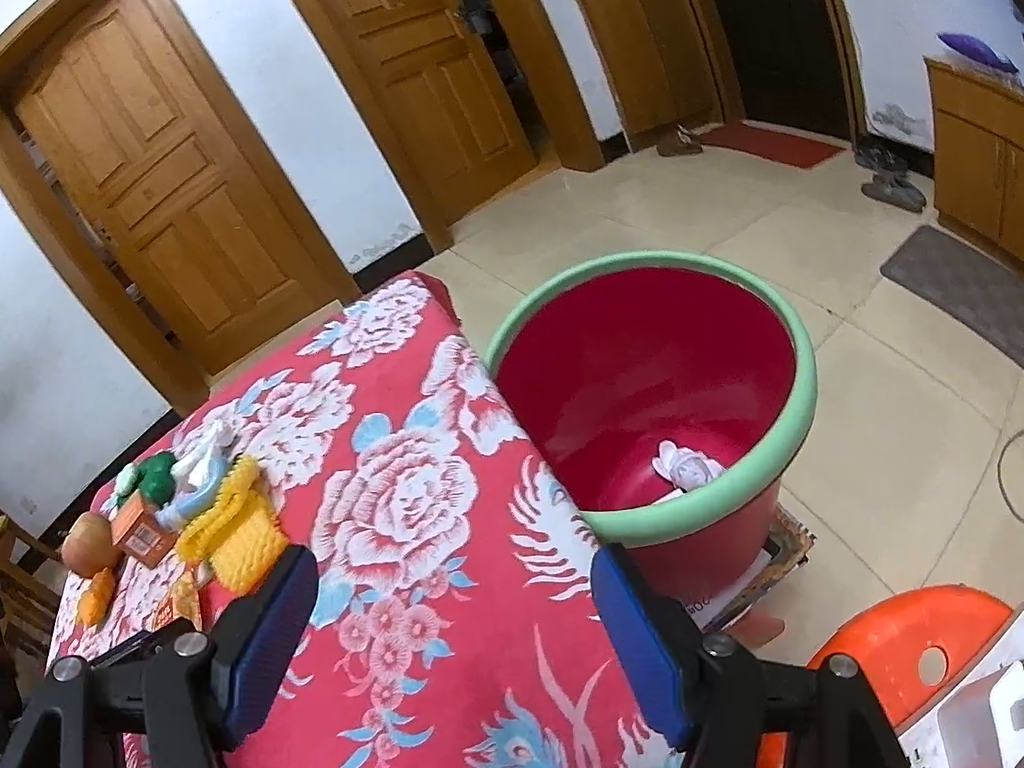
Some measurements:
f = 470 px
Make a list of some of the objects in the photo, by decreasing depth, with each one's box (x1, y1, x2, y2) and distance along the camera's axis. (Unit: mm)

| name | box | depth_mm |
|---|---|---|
| red plastic bucket | [486, 251, 816, 605] | 420 |
| green plastic object | [136, 451, 177, 508] | 403 |
| brown round fruit | [60, 513, 119, 578] | 343 |
| small orange object | [111, 490, 177, 568] | 327 |
| small orange object | [76, 569, 117, 627] | 317 |
| green plastic object | [485, 250, 818, 545] | 210 |

